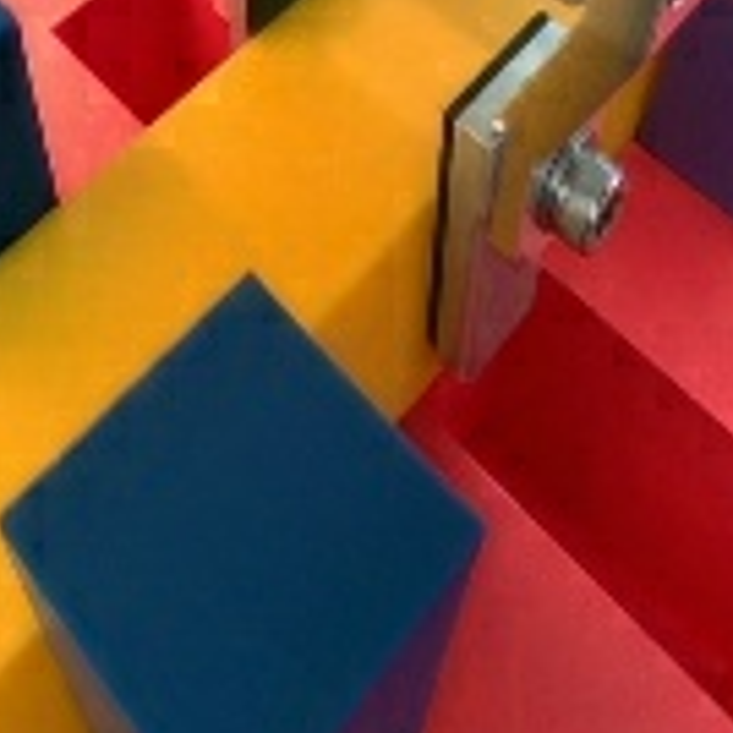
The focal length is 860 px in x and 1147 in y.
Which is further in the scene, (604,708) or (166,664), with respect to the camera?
(604,708)

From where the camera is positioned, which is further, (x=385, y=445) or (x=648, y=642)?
(x=648, y=642)

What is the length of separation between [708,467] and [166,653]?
11.7 cm

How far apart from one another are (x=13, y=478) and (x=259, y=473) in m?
0.04

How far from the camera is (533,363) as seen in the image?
0.17m

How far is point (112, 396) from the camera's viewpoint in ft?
0.33

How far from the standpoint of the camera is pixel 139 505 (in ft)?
0.23

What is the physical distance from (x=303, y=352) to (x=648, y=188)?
0.370ft

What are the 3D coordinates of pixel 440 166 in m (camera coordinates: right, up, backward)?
(0.010, 0.020, -0.117)

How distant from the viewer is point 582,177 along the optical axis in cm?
10.9

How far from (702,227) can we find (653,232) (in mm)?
10

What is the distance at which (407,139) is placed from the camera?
122mm

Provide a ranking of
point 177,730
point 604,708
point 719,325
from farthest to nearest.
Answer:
point 719,325, point 604,708, point 177,730

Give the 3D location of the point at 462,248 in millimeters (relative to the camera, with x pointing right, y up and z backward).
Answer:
(13, 12, -119)

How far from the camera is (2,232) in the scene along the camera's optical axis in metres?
0.11

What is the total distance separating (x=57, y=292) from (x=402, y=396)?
0.188 feet

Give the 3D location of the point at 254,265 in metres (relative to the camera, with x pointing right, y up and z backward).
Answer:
(-0.015, 0.010, -0.111)

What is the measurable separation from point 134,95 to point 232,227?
0.360 feet

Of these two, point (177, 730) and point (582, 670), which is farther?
point (582, 670)

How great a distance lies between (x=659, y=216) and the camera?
0.17 meters

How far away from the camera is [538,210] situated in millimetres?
113

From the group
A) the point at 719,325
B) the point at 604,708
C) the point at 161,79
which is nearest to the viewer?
the point at 604,708

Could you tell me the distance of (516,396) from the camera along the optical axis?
0.18 m
